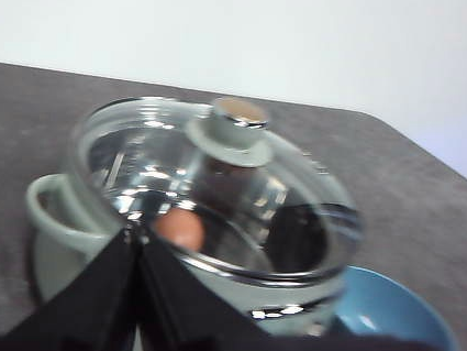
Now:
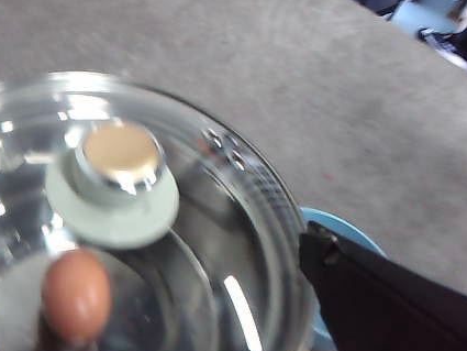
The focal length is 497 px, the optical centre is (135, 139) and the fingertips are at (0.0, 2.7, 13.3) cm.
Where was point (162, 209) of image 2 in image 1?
[257, 157]
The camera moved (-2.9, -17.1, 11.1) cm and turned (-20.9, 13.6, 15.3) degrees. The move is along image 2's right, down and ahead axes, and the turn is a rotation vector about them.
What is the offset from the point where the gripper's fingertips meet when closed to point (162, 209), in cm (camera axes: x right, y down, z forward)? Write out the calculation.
Same point in image 1: (257, 157)
Lens distortion: small
Without the rotation = (257, 157) rotated by (20.9, -13.6, -15.3) degrees = (116, -46)
Parallax in y = -46 - 209 = -255 px
Pixels from centre = -46 - 139 = -185 px
Depth = (focal length × move down - pixels from centre × move ahead) / parallax = (497 × (-17.1) - (-185) × 11.1) / (-255) = (-8498.7 - (-2053.5)) / (-255) = -6445.2 / (-255) = 25.3 cm
Right of the camera = (x - centre x) × depth / focal length = (162 - 135) × 25.3 / 497 = 1.4 cm
Down from the camera = (y - centre y) × depth / focal length = (209 - 139) × 25.3 / 497 = 3.6 cm
Offset = (right, down, depth) - fingertips = (1.4, 3.6, 25.3) - (0.0, 2.7, 13.3) = (1.4, 0.9, 12.0) cm
Between the fingers? no
